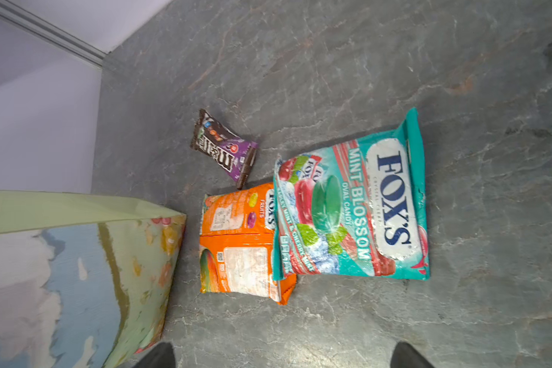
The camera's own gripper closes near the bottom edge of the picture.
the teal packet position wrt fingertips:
right by 6 cm; up by 1 cm; forward by 15 cm
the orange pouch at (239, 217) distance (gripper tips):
22 cm
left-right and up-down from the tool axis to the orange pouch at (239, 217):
left by 5 cm; down by 5 cm
